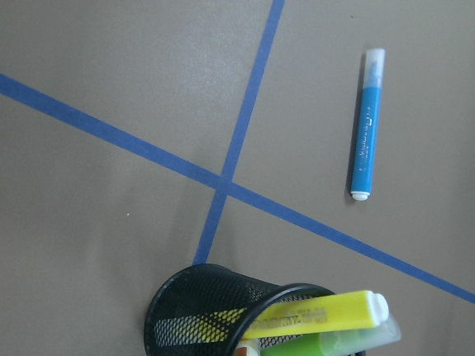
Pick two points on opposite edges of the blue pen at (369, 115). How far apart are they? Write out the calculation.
True span ≈ 13.5 cm
Edges: (359, 200), (377, 48)
Span in pixels = √((377 - 359)² + (200 - 48)²) = 153 px
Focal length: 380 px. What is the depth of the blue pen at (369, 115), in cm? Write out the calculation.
Depth = focal length × true span / span in pixels = 380 × 13.5 / 153 = 33.5 cm
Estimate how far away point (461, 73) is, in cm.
41.1
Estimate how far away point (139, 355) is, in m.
0.24
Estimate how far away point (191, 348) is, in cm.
20.1
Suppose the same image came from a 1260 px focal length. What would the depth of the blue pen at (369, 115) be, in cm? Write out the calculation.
Depth = focal length × true span / span in pixels = 1260 × 13.5 / 153 = 111.2 cm
